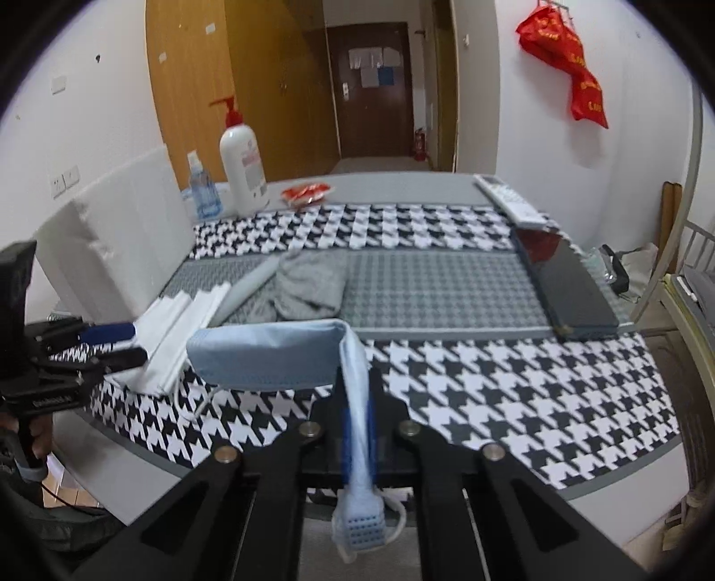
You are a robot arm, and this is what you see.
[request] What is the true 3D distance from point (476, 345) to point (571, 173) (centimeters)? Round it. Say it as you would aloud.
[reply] one hundred forty-three centimetres
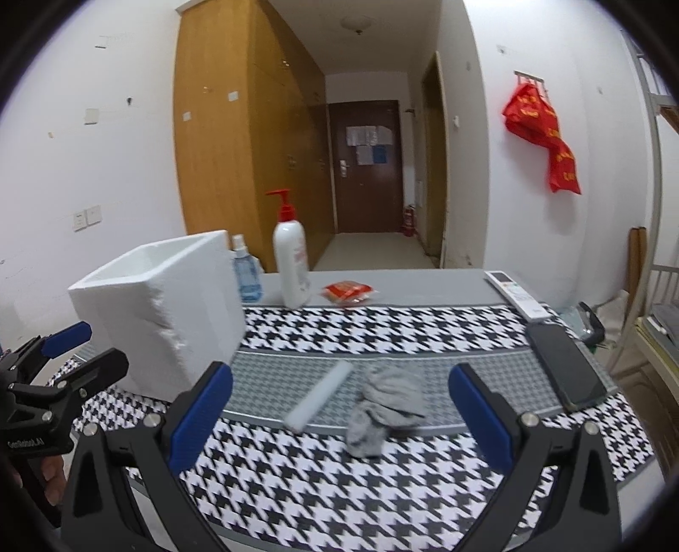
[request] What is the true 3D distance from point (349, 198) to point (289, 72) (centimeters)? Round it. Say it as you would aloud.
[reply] two hundred twenty-two centimetres
